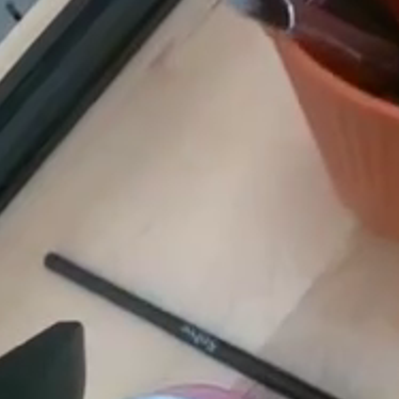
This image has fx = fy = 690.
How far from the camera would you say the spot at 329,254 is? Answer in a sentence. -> I'd estimate 201 millimetres.
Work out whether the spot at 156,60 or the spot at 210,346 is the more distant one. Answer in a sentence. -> It's the spot at 156,60.
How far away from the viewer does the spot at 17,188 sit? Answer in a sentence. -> The camera is 227 millimetres from the spot at 17,188.
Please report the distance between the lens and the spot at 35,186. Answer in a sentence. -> That's 228 millimetres.
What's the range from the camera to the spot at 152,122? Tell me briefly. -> Somewhere near 227 millimetres.
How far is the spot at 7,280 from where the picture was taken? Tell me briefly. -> 219 millimetres.
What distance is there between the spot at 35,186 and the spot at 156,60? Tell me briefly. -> Roughly 58 millimetres in a straight line.
